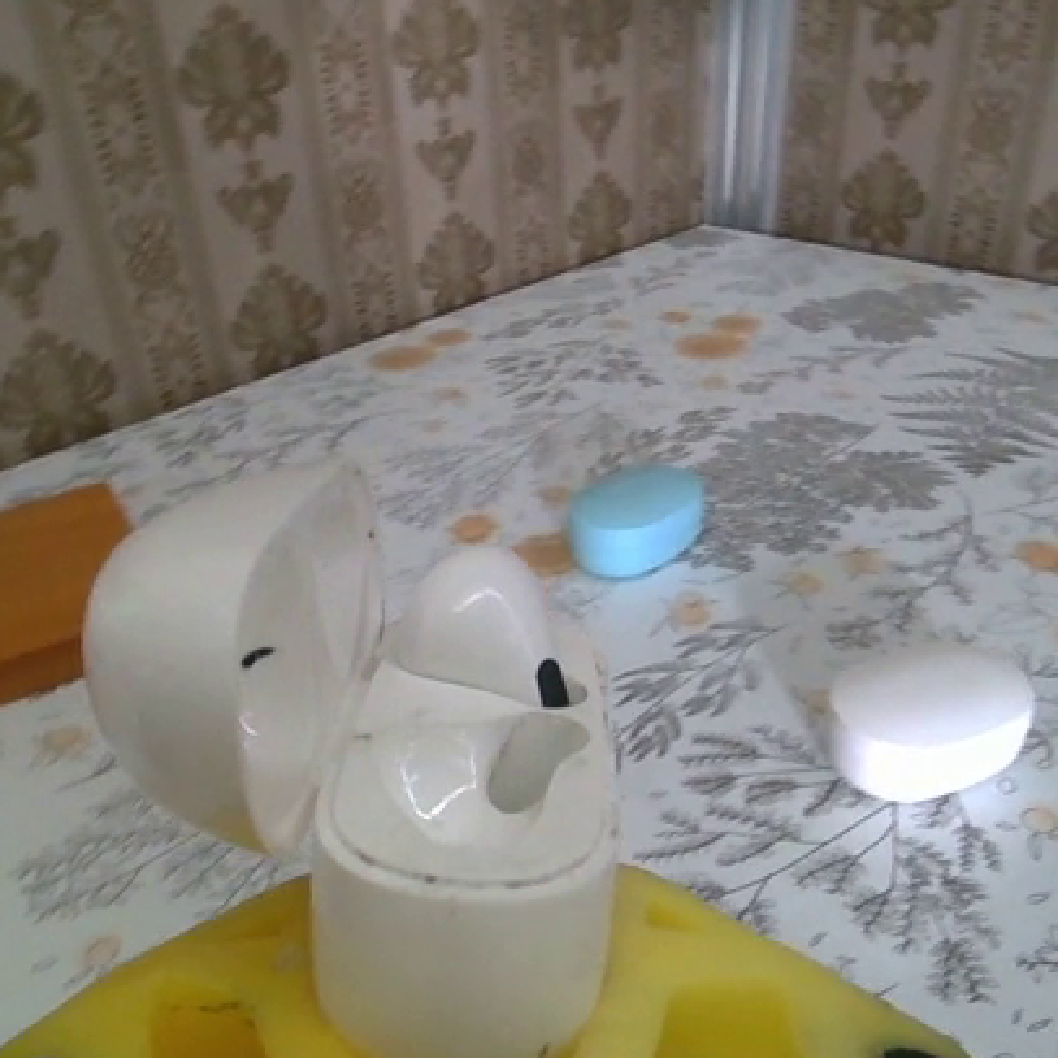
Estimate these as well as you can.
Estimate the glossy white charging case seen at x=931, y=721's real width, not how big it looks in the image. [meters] 0.058m or so.
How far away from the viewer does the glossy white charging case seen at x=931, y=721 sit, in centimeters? 27.5cm.
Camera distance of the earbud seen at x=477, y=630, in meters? About 0.083m from the camera.
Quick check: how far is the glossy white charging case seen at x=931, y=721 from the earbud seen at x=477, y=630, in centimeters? Roughly 23.4cm.
